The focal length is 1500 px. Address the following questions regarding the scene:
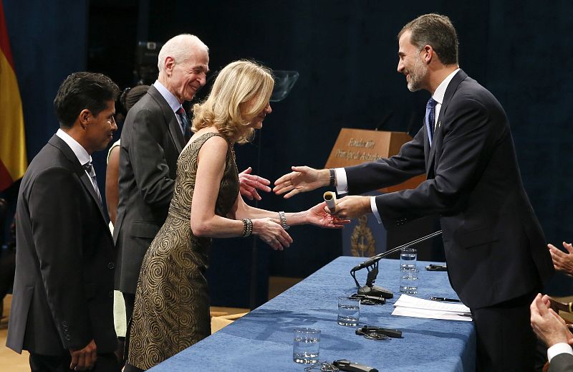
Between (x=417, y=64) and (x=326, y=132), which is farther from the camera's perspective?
(x=326, y=132)

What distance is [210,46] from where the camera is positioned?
16.6 metres

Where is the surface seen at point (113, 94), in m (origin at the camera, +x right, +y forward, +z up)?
(-0.66, 5.70, 0.35)

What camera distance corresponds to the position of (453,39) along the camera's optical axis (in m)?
6.18

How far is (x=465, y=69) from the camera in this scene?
51.5ft

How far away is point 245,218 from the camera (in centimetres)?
675

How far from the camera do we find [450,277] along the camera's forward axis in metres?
5.95

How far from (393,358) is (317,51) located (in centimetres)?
1206

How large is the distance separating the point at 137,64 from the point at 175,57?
5.29m

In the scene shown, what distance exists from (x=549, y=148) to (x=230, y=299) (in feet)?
11.6

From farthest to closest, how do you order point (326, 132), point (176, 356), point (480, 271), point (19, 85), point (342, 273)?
point (326, 132)
point (19, 85)
point (342, 273)
point (480, 271)
point (176, 356)

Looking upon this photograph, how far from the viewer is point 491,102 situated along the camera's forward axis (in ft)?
18.9

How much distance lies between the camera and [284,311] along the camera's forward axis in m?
5.73

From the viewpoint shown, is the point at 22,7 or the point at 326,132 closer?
the point at 22,7

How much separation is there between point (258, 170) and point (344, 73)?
12.4 feet

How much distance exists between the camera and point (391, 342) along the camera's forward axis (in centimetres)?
496

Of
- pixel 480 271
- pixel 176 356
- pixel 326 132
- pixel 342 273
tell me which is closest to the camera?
pixel 176 356

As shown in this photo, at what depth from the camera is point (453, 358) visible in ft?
15.4

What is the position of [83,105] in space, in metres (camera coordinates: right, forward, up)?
(-0.74, 5.46, 0.29)

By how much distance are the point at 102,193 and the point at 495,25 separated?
417 centimetres

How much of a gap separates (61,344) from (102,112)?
913mm

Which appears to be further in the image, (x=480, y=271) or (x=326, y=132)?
(x=326, y=132)

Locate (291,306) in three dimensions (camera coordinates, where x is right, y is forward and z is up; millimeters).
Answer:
(18, 5926, -475)
